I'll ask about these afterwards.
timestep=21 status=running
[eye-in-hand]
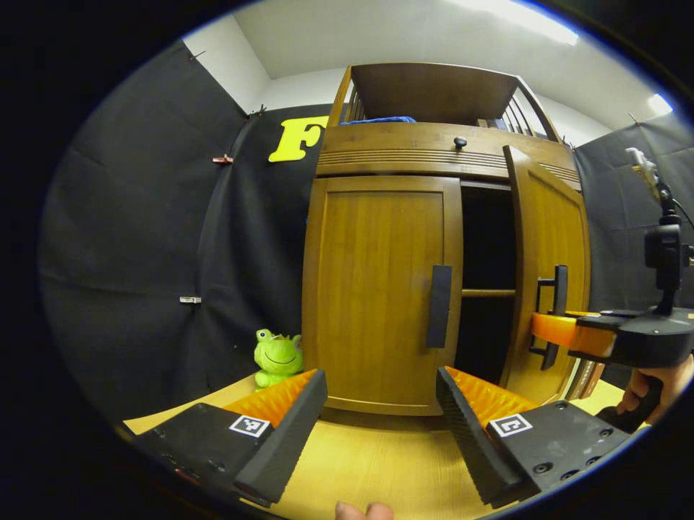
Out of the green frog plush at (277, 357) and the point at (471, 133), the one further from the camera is the green frog plush at (277, 357).
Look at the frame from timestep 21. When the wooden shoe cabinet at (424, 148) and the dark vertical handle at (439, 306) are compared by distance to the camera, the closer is the dark vertical handle.
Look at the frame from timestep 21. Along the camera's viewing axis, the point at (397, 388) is 0.366 metres out.
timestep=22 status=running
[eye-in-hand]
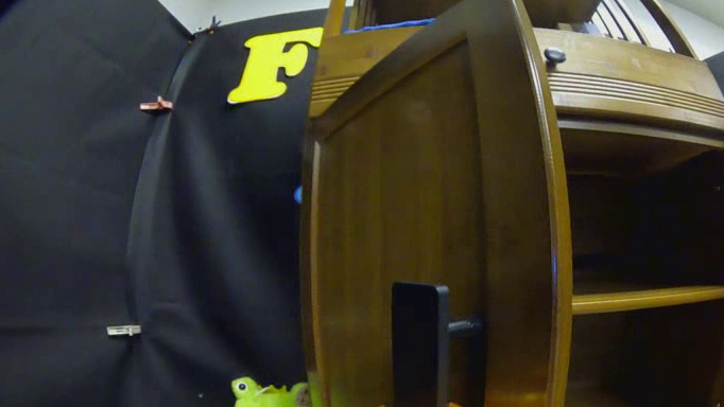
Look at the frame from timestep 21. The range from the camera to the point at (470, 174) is 0.352 metres.
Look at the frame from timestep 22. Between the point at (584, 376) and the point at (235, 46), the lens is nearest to the point at (584, 376).
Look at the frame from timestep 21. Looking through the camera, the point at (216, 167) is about 0.886 metres away.
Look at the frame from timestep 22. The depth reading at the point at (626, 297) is 0.283 metres.
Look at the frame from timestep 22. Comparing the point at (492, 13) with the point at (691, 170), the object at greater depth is the point at (691, 170).
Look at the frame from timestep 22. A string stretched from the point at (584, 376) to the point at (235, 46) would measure 1.468 metres.
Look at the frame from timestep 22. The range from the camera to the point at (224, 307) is 0.804 metres.
